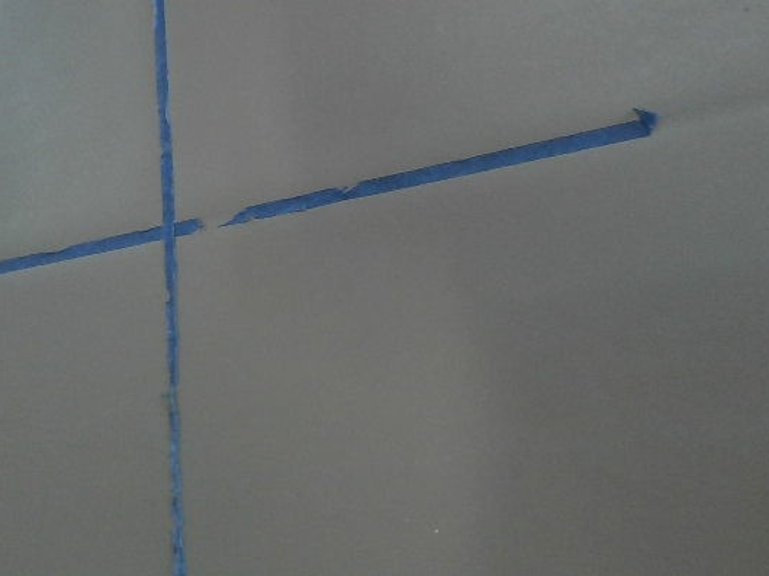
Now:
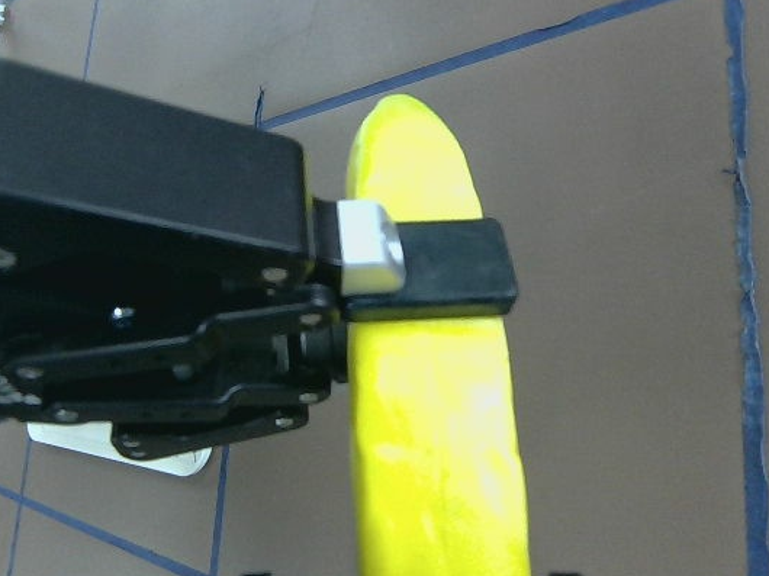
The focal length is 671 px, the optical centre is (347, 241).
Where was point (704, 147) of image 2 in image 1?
[151, 375]
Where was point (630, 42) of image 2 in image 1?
[105, 278]
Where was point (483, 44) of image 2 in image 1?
out of view
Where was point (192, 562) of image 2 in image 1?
out of view
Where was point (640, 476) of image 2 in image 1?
out of view
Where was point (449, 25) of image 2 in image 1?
out of view
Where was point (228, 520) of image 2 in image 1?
out of view
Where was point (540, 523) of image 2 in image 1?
out of view
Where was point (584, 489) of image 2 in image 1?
out of view
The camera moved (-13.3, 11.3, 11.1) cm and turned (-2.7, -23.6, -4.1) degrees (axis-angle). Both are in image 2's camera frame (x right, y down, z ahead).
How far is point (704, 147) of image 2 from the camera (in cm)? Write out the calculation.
In image 1: (151, 375)
Lens distortion: small
With the camera's turn undone = (151, 375) rotated by (2.7, 23.6, 4.1) degrees = (426, 334)
Shift in x = 426 − 704 = -278 px
Pixels from centre = 426 − 347 = 79 px
Depth = (focal length × move right − pixels from centre × move ahead) / shift = (671 × (-13.3) − 79 × 11.1) / (-278) = (-8924.3 − 876.9) / (-278) = -9801.2 / (-278) = 35.3 cm
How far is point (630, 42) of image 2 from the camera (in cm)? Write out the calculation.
In image 1: (105, 278)
Lens distortion: small
With the camera's turn undone = (105, 278) rotated by (2.7, 23.6, 4.1) degrees = (390, 238)
Shift in x = 390 − 630 = -240 px
Pixels from centre = 390 − 347 = 43 px
Depth = (focal length × move right − pixels from centre × move ahead) / shift = (671 × (-13.3) − 43 × 11.1) / (-240) = (-8924.3 − 477.3) / (-240) = -9401.6 / (-240) = 39.2 cm
